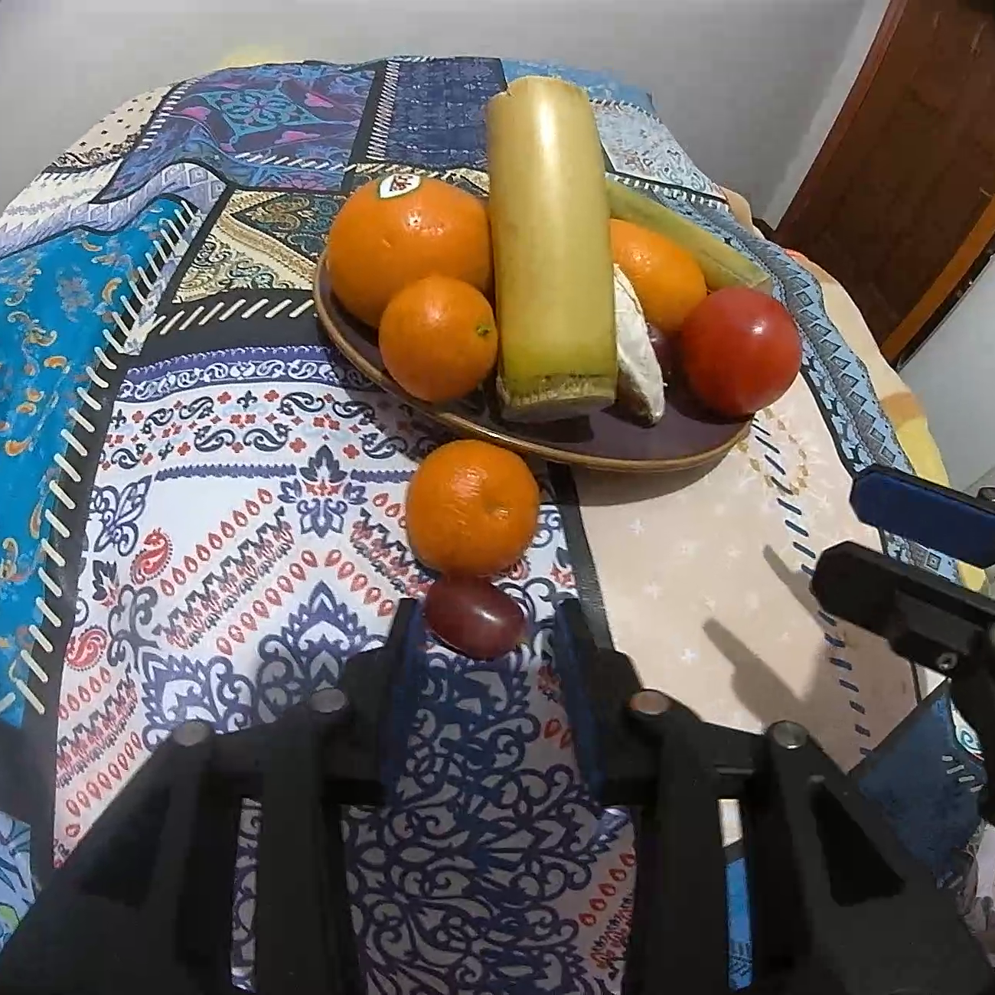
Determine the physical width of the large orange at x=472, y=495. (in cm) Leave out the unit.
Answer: 3.4
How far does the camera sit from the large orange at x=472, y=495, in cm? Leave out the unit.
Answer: 11.6
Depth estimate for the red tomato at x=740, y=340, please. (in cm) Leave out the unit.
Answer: 13.9
